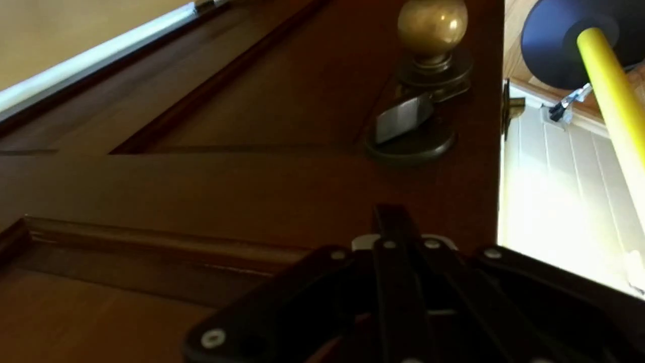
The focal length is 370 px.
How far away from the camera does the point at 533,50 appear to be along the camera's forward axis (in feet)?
3.498

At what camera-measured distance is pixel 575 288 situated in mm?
102

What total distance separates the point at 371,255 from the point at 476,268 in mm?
34

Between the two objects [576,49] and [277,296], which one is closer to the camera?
[277,296]

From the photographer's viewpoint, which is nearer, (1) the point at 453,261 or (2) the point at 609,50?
(1) the point at 453,261

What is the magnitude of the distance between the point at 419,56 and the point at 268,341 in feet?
0.852

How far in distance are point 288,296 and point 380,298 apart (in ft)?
0.081

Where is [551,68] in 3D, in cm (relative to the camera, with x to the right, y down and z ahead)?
(64.9, -33.1, 106.3)

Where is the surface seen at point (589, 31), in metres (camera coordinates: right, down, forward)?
(0.678, -0.391, 0.949)

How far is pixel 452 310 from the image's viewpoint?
97 millimetres

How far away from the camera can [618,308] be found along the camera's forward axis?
0.311 feet

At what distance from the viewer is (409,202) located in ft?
0.666

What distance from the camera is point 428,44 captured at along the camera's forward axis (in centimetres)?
27.4

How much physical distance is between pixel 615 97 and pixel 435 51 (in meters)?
0.675

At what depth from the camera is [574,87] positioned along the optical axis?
1062 mm

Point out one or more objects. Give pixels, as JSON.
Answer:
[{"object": "lock", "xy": [404, 122]}]

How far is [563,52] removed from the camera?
102.3cm

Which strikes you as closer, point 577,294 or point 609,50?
point 577,294
